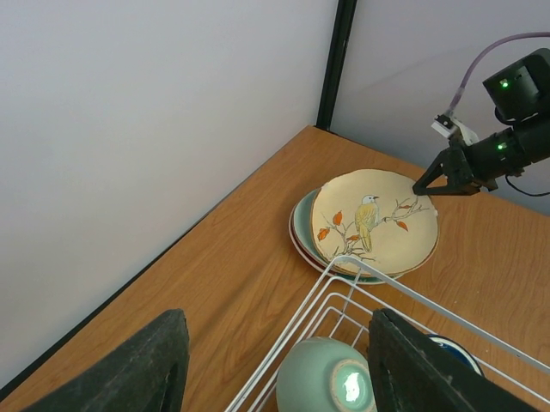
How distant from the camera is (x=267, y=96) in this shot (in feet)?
2.017

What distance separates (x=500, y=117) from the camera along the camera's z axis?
17.12 inches

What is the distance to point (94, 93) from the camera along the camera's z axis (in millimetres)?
330

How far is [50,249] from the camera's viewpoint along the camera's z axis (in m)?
0.366

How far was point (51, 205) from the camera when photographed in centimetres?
34.5

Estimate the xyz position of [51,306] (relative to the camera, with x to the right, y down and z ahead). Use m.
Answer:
(-0.266, 0.121, 0.402)

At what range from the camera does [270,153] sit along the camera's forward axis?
2.392 ft

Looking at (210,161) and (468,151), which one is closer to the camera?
(468,151)

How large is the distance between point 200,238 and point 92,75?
0.309 meters

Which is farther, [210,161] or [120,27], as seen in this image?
[210,161]

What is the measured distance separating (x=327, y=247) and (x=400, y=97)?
43.5 centimetres

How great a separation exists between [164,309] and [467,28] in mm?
715

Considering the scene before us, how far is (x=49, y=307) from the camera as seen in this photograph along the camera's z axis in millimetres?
400

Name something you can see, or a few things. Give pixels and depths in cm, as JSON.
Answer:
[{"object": "cup", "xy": [331, 378], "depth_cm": 32.8}, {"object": "black frame post", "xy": [335, 60], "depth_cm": 76.6}, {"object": "cream plate", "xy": [374, 223], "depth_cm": 55.4}]

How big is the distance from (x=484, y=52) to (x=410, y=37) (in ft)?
0.461

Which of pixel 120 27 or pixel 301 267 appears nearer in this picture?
pixel 120 27

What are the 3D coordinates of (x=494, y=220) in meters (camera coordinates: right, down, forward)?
(0.428, 0.025, 0.641)

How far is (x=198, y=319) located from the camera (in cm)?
46.6
